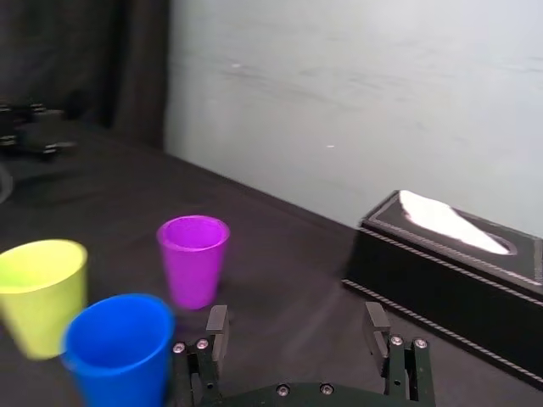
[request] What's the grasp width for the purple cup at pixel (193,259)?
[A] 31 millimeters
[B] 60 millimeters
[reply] B
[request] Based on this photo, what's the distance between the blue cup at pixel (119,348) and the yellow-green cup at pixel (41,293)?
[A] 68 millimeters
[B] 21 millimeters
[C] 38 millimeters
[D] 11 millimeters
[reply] A
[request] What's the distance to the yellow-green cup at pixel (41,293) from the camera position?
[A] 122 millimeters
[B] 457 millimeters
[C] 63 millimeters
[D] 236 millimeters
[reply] D
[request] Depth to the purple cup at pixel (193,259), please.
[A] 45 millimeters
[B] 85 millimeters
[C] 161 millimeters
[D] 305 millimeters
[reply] D
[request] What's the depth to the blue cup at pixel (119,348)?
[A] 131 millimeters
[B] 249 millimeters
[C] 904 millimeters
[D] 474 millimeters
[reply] B
